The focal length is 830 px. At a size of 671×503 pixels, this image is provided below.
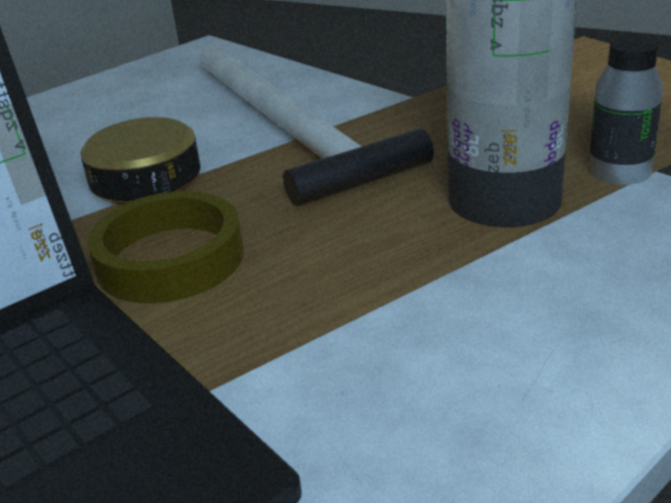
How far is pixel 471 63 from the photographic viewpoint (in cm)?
48.7

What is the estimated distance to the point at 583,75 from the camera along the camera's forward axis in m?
0.74

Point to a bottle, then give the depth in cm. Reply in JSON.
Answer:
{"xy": [627, 113], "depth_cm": 54.2}

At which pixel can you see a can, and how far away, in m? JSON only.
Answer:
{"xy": [140, 159], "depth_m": 0.584}

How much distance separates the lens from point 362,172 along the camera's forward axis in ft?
1.91

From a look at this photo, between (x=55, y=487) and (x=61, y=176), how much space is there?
34.5cm

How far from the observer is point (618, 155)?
22.04 inches

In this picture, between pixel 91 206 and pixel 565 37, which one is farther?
pixel 91 206

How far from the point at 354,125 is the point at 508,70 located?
22.6cm

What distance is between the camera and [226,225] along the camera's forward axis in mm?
518

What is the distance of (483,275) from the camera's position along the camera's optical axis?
49.4cm

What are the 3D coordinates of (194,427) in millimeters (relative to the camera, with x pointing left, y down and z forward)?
(66, 82, 388)

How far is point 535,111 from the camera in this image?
0.49m

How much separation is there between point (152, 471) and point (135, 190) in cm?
27.3

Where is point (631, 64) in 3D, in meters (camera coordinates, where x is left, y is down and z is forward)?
(-0.190, -0.120, 0.531)

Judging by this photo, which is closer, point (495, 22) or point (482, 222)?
point (495, 22)

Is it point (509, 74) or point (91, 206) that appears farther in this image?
point (91, 206)

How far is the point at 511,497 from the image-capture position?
0.35 meters

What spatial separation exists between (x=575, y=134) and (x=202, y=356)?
35.3 cm

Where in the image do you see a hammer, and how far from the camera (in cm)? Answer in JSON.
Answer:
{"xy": [319, 137], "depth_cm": 62.2}
